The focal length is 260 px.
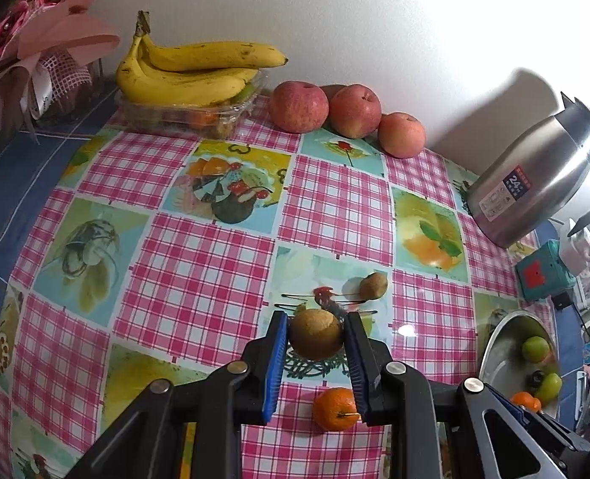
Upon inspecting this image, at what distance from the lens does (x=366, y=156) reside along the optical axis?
1.155 feet

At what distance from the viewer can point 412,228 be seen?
0.30 metres

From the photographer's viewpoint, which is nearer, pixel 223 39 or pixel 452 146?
pixel 223 39

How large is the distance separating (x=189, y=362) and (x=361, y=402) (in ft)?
0.54

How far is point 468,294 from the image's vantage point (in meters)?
0.27

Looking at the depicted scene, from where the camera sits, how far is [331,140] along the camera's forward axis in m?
0.35

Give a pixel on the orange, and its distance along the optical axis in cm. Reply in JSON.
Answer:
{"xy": [335, 409], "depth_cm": 16.2}

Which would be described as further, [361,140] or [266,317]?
[361,140]

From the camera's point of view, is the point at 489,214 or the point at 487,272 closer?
the point at 487,272

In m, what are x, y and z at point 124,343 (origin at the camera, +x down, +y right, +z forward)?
(0.086, -0.148, 0.175)

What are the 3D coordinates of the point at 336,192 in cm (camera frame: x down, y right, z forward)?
(-5.5, 4.7, 29.8)

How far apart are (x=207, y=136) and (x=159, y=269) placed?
0.18 m

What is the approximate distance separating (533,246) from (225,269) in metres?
0.57

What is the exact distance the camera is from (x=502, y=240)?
1.070 feet

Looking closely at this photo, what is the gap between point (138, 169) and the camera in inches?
10.16

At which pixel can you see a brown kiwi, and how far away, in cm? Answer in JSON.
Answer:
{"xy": [316, 333], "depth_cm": 11.2}

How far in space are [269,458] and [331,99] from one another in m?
0.43

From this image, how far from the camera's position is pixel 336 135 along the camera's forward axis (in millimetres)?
365

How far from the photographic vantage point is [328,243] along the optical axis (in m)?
0.26
